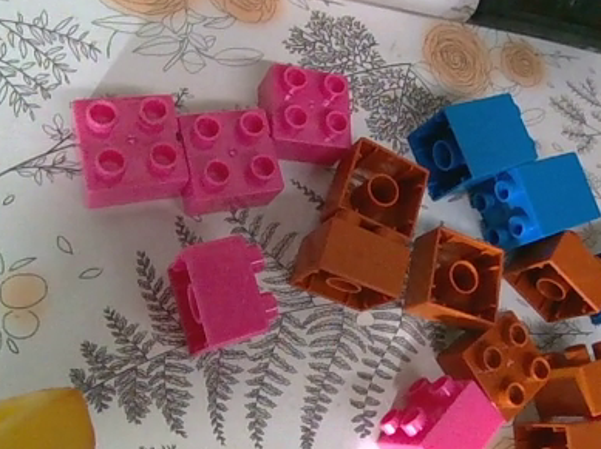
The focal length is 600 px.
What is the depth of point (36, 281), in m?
0.19
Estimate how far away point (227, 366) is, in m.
0.20
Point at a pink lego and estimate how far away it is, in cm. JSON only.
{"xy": [431, 438], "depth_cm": 19.5}
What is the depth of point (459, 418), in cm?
20.2
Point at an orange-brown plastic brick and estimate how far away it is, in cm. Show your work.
Pixel: (501, 358)
Endpoints: (470, 333), (532, 395)
Apparent size = sqrt((532 - 470)^2 + (395 - 333)^2) = 88 px
True size ≈ 3.4 cm
Depth = focal length * true size / apparent size = 600 * 3.4 / 88 = 23.2 cm
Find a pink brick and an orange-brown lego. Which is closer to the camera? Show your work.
Pink brick: at (305, 101), depth ≈ 22.8 cm
Orange-brown lego: at (555, 273), depth ≈ 25.4 cm
Depths: 22.8 < 25.4
Closer to the camera: pink brick
